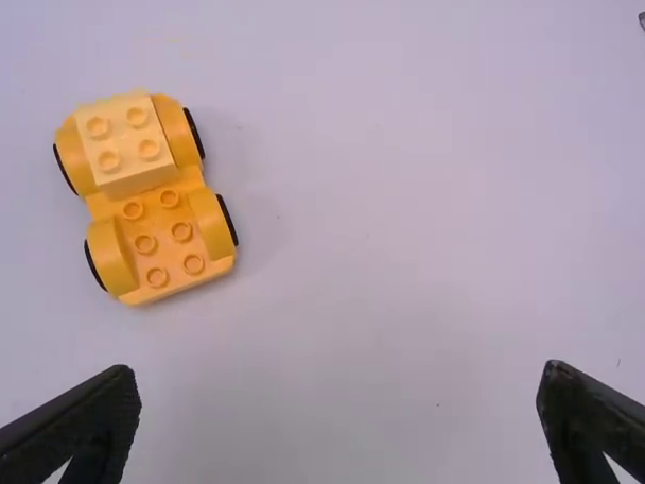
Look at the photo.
- viewer distance to the car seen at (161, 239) (cm): 18.2
- the car left/right of gripper: left
